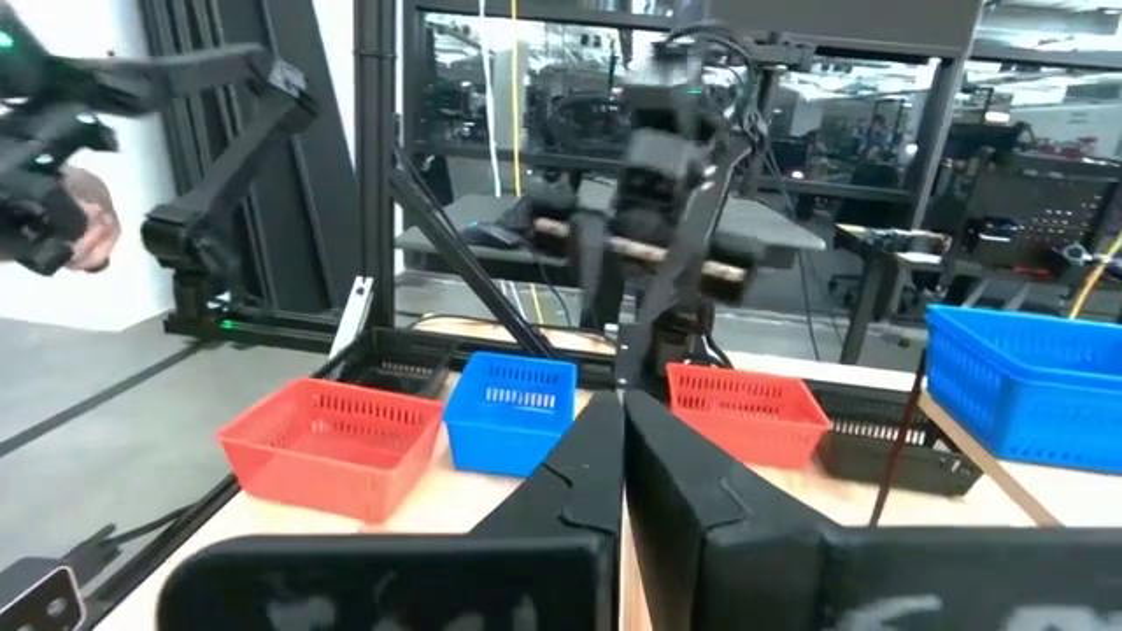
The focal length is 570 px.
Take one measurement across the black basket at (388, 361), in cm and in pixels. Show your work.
Actual span ≈ 12.3 cm
Edges: (341, 351), (450, 370)
Span in the image = sqrt((450 - 341)^2 + (370 - 351)^2) = 111 px
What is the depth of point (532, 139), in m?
3.810
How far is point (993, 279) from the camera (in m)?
2.297
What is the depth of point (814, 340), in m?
3.157
